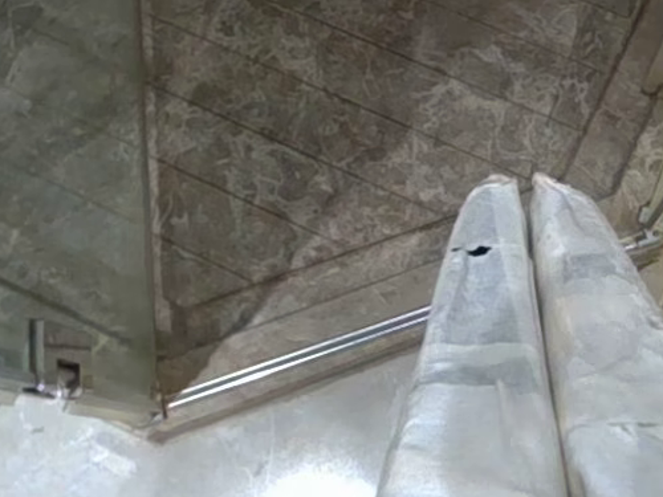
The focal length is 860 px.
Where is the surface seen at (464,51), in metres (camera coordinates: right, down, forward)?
(0.155, -0.228, 0.982)

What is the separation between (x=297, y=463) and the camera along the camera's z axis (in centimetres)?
90.3

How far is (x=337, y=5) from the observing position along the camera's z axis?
1019 millimetres

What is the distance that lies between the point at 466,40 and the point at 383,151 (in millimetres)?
164

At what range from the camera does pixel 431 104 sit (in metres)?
0.97

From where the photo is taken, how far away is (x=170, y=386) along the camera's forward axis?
0.92 meters

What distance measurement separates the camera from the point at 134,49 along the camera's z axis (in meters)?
0.99

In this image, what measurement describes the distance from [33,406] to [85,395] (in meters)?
0.27

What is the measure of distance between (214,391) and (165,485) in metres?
0.11

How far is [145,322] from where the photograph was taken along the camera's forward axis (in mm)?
882

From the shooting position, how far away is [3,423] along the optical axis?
96.3cm

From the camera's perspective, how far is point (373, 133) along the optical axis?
972mm

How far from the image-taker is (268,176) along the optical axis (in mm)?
977

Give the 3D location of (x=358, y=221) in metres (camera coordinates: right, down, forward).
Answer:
(0.033, -0.030, 0.950)

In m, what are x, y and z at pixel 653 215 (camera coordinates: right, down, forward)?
(0.342, -0.036, 0.884)

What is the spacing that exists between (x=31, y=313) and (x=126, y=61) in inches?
15.00

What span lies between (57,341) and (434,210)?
425mm

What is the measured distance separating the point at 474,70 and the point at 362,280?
272 millimetres
